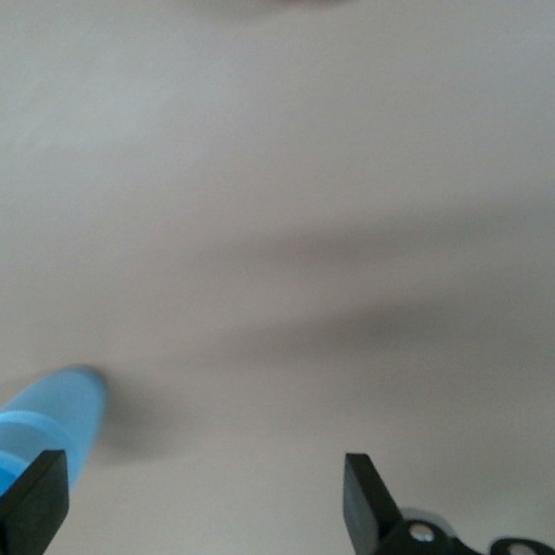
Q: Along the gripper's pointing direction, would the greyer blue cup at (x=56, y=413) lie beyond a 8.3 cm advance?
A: yes
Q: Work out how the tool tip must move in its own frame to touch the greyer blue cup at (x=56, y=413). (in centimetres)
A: left 12.3, then down 4.9, then forward 17.6
